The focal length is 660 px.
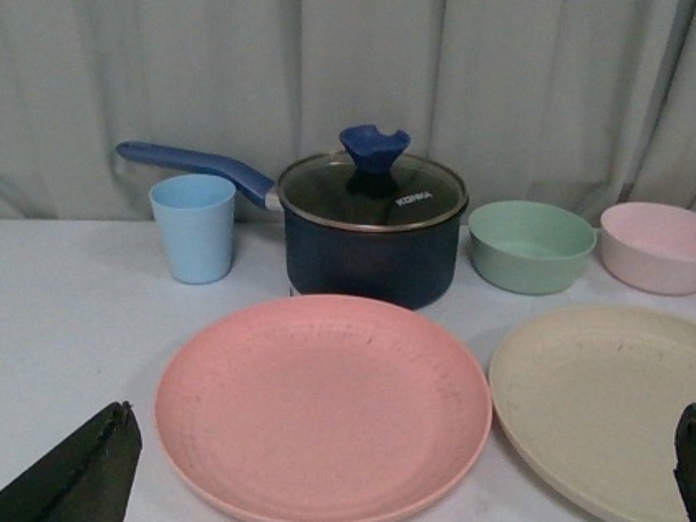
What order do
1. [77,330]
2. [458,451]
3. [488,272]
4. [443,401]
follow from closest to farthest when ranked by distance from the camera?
[458,451]
[443,401]
[77,330]
[488,272]

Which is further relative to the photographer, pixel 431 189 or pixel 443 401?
pixel 431 189

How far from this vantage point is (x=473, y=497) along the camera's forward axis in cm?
41.1

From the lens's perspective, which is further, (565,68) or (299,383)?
(565,68)

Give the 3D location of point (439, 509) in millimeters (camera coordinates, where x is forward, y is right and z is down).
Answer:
(403, 56, 152)

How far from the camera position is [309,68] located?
60.3 cm

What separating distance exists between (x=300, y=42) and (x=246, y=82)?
0.063m

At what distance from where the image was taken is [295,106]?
2.081ft

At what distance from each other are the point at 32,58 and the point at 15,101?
5.5 cm

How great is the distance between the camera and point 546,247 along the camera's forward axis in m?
0.665

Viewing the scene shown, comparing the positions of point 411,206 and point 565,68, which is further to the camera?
point 565,68

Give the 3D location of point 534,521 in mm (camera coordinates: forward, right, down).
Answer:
(396, 112, 156)

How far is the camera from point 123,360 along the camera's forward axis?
0.519 meters

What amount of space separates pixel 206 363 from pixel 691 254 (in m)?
0.483

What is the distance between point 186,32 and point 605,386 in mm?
454

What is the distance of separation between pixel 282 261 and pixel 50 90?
268 mm

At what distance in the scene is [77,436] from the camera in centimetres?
8.7

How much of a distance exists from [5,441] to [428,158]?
44.5 cm

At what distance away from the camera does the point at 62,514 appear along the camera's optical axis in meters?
0.076

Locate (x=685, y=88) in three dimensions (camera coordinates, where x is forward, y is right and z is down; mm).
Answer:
(637, 321, -164)

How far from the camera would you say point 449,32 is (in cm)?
58.4

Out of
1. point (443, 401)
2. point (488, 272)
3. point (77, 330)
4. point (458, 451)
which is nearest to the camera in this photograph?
point (458, 451)

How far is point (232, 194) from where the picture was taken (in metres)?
0.585
